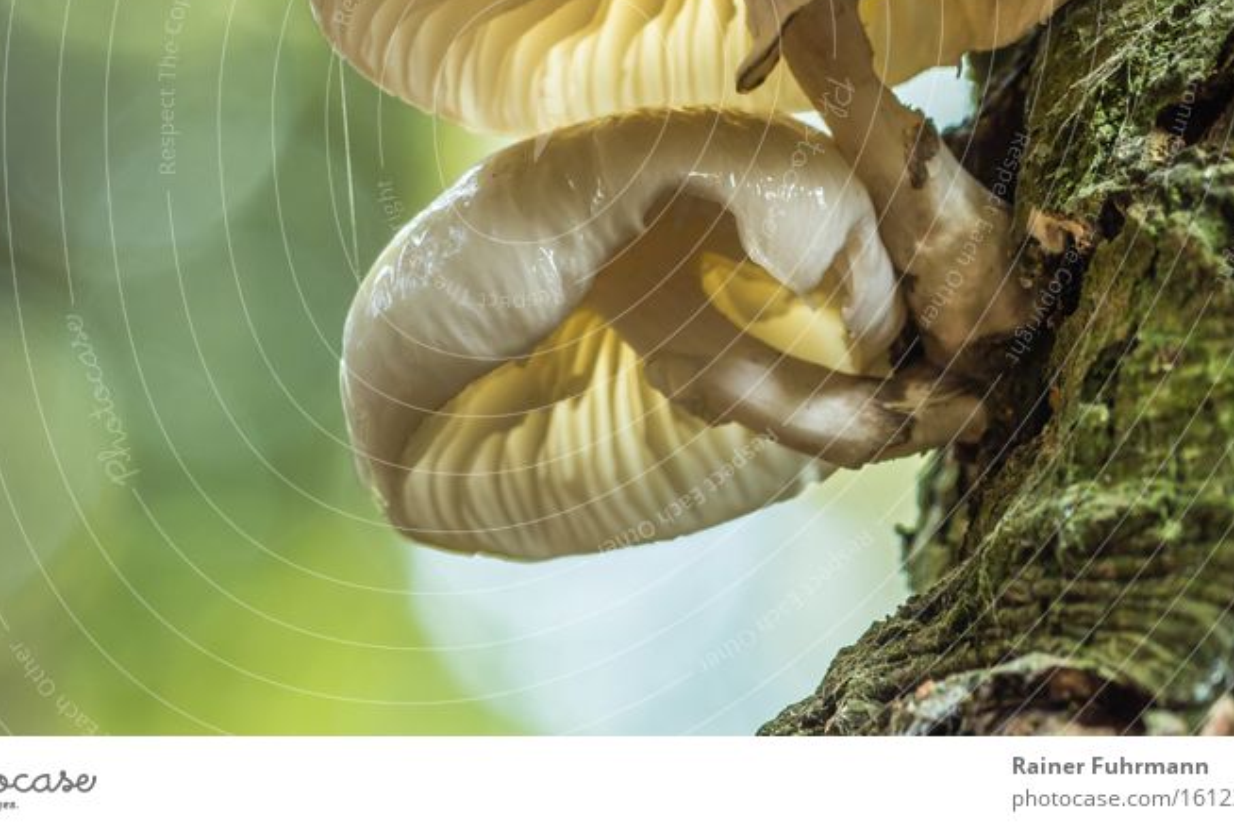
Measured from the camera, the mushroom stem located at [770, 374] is 6.2 inches away.
